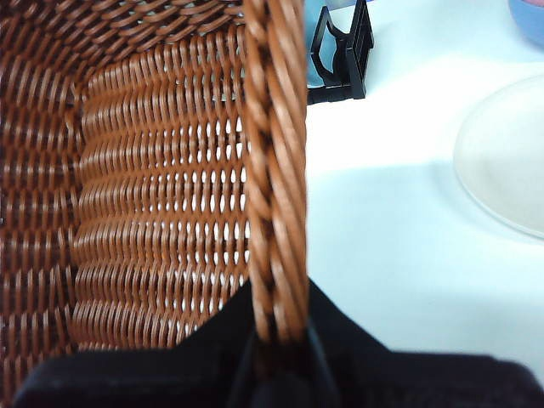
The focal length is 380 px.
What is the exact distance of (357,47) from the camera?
0.48 metres

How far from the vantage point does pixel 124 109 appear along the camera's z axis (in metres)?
0.22

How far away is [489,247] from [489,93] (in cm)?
20.4

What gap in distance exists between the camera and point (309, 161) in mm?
489

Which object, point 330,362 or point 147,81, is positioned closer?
point 330,362

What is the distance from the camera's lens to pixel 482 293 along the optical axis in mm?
333

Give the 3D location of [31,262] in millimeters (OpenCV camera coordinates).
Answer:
(-142, 34, 222)

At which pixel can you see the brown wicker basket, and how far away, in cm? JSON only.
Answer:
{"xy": [162, 186], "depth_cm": 20.5}

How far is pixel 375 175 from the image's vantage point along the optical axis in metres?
0.44

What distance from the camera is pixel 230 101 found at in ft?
0.62

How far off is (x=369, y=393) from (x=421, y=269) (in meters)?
0.34

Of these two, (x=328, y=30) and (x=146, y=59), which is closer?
(x=146, y=59)

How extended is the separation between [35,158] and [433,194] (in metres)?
0.35

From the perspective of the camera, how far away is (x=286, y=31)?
90 mm

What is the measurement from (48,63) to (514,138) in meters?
0.42

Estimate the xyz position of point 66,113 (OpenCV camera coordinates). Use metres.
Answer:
(-0.131, -0.055, 0.238)

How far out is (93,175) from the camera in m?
0.23

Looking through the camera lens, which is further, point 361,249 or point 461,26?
point 461,26
